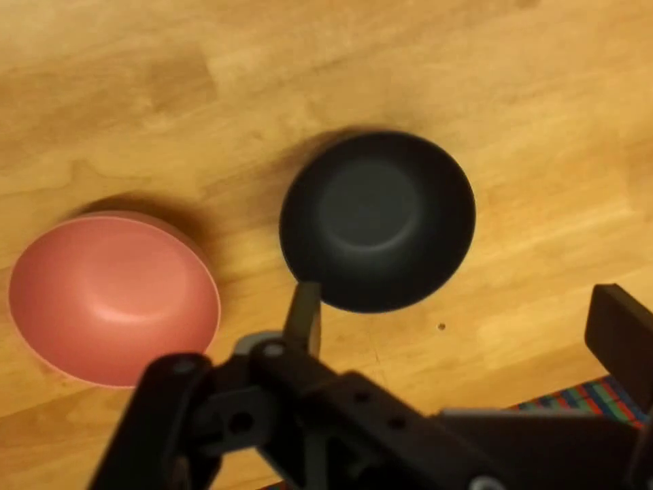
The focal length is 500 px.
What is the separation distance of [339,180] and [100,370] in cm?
29.2

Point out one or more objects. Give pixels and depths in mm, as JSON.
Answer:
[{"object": "black bowl", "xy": [377, 220], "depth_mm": 488}, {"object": "pink bowl", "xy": [115, 299], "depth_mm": 509}]

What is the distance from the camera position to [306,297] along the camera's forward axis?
0.472 ft

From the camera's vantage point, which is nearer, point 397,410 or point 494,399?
point 397,410

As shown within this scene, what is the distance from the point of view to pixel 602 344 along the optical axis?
0.477ft

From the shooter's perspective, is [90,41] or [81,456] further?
[81,456]

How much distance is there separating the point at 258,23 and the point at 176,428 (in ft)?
1.295

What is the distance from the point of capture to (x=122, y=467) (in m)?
0.083

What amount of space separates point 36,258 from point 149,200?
0.103 m

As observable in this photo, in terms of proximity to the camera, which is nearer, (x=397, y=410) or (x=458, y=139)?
(x=397, y=410)

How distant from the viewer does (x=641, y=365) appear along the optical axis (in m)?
0.125

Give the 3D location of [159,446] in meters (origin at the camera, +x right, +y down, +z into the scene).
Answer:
(-0.028, 0.034, 0.087)

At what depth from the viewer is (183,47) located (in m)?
0.424

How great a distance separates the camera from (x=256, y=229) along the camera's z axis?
0.494 meters

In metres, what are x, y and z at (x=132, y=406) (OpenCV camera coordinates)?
(-0.036, 0.031, 0.097)

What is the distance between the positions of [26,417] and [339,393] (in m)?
0.598

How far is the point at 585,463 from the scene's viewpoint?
0.081m

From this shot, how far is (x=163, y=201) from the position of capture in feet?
1.561
